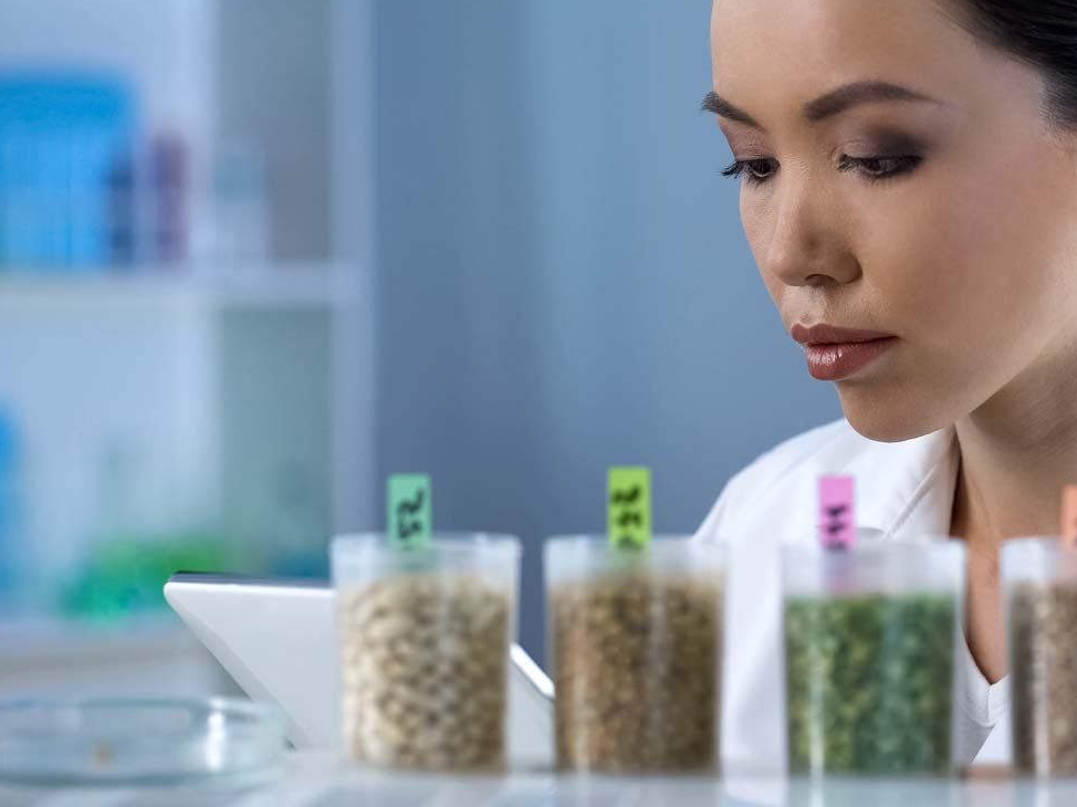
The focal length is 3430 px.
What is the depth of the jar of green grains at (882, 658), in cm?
85.2
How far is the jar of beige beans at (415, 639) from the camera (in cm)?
87.2
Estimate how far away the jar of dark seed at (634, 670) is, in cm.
86.7
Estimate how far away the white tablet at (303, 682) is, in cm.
96.0
